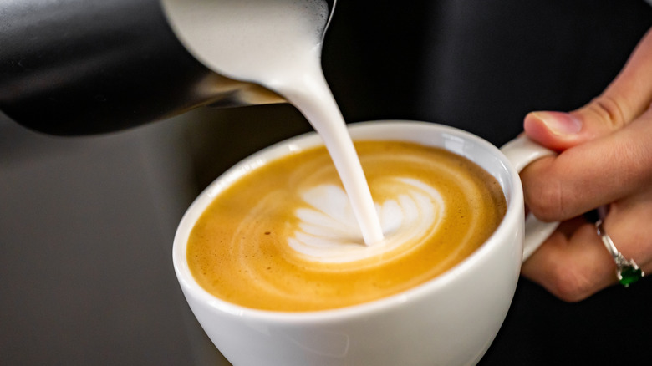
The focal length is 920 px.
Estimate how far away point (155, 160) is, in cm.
37.5
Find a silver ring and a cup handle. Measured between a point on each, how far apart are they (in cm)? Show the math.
Silver ring: at (622, 262), depth ≈ 29.0 cm
Cup handle: at (519, 161), depth ≈ 26.7 cm
Difference across the image ≈ 4.9 cm
Depth difference = 29.0 − 26.7 = 2.3 cm
Straight-line distance = √(difference across the image² + depth difference²) = √(4.9² + 2.3²) = 5.4 cm
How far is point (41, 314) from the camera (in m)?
0.295
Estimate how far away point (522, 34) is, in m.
0.352
